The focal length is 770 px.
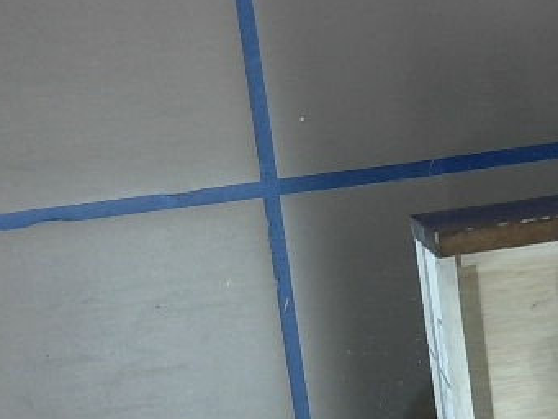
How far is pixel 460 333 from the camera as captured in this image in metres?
0.319

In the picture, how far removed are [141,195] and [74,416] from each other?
14.9 cm

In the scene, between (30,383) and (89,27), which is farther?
(30,383)

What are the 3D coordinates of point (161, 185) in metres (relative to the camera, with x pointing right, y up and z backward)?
(-0.070, 0.014, -0.470)

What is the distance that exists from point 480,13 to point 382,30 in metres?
0.059

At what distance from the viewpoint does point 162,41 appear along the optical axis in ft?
1.499

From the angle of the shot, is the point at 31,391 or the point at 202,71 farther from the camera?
the point at 31,391

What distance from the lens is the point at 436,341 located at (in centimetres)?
34.5

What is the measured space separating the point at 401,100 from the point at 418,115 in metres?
0.013

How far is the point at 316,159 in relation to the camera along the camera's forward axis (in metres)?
0.463

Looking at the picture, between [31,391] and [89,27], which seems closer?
[89,27]

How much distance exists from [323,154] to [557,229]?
8.09 inches

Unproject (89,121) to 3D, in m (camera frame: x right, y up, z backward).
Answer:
(-0.110, 0.051, -0.466)

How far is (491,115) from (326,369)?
18.9 cm

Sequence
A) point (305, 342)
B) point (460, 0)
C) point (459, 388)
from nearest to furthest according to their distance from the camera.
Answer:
point (459, 388) < point (460, 0) < point (305, 342)

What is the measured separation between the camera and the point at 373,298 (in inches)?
18.68

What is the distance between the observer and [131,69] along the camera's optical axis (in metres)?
0.460

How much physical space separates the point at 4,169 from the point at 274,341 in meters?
0.190

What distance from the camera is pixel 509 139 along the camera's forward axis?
456 millimetres

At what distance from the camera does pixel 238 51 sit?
0.456 meters

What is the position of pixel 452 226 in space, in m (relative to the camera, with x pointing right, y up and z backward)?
(0.067, -0.006, -0.290)

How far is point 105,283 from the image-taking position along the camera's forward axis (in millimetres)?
481

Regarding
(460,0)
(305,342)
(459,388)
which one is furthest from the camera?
(305,342)
